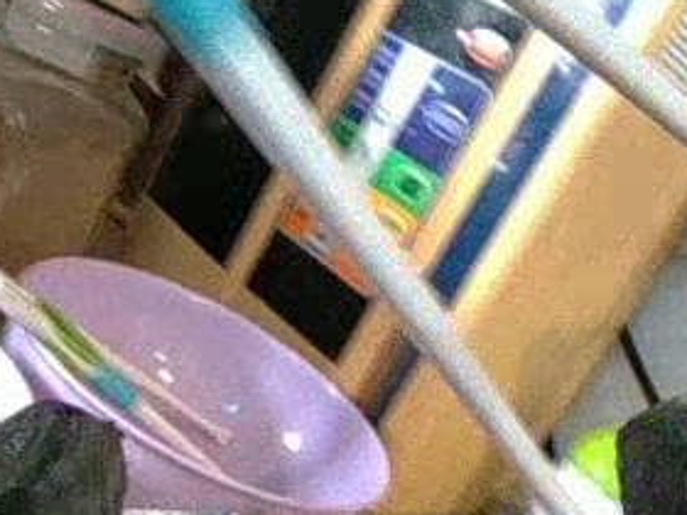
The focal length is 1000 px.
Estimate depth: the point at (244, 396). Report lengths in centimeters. About 38.3 cm.
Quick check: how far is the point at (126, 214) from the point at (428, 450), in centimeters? About 21.2 cm.
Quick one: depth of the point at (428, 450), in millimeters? It's about 408 mm away.
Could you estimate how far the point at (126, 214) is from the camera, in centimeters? Roughly 51.9 cm.
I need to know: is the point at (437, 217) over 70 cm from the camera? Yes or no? no
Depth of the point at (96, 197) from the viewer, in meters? Maybe 0.454 m.
